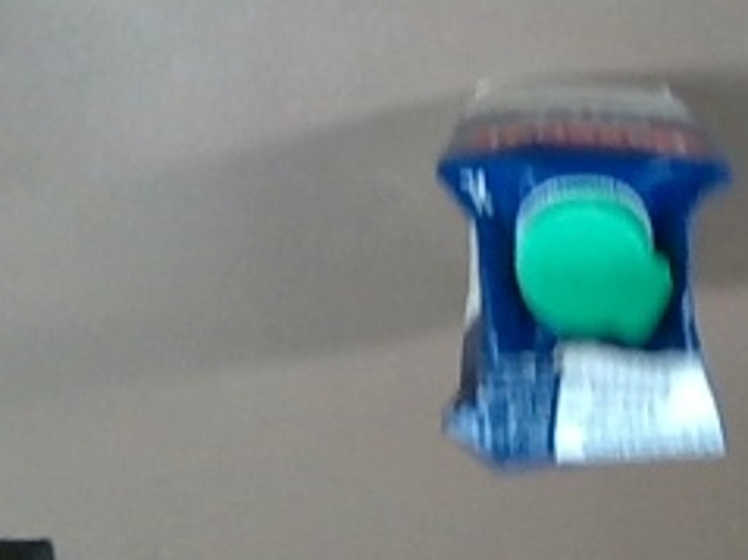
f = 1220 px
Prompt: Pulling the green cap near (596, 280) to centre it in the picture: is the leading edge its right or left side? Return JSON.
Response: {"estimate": "left"}

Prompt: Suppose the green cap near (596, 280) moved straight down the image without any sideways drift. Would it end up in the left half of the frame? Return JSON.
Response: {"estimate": "no"}

